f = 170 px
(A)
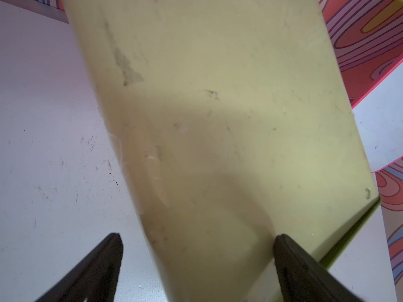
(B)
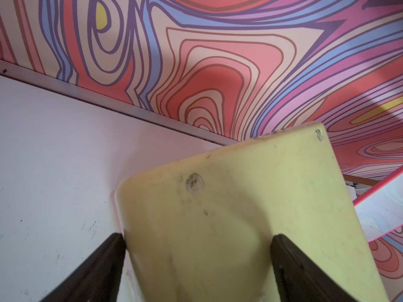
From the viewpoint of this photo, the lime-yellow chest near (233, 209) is 9.5 centimetres away.
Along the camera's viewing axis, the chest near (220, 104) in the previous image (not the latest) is 9.4 centimetres out.
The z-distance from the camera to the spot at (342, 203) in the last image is 14.7 centimetres.
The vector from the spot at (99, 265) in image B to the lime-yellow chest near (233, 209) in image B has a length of 6.8 centimetres.
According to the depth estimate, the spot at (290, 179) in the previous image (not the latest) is 11.0 centimetres from the camera.
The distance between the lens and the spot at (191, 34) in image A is 9.1 centimetres.
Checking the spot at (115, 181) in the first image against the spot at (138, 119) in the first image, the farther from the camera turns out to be the spot at (115, 181) in the first image.
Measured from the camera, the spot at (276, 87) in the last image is 28.5 centimetres away.
